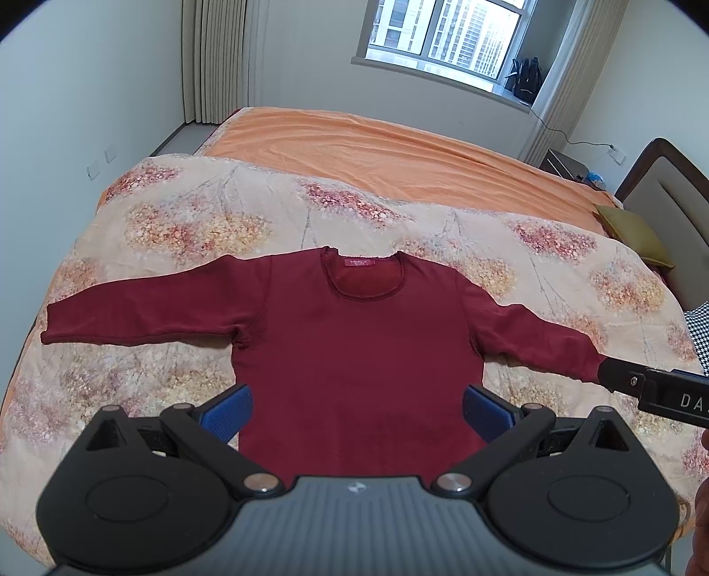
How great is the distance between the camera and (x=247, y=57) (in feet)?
6.07

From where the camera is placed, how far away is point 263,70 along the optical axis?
200.9cm

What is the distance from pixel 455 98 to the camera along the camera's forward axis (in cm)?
224.4

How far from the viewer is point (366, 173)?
1069 millimetres

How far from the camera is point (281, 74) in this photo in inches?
81.03

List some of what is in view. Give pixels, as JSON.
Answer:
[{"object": "window", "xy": [448, 32]}]

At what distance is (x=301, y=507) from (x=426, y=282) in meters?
0.60

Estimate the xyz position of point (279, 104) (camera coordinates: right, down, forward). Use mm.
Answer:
(-650, -1653, 2261)

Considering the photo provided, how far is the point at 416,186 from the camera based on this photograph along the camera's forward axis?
107.7 centimetres

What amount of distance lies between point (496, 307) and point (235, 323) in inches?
19.55

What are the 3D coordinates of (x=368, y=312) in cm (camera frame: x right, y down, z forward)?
(1.6, 0.8, 57.7)

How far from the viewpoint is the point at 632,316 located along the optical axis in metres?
0.68

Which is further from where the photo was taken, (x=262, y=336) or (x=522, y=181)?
(x=522, y=181)

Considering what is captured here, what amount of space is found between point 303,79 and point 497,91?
1.74m

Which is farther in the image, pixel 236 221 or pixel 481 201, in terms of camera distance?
pixel 481 201

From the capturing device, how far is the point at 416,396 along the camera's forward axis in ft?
1.63

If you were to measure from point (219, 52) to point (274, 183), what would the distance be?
2148 mm

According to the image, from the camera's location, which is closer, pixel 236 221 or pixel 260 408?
pixel 260 408
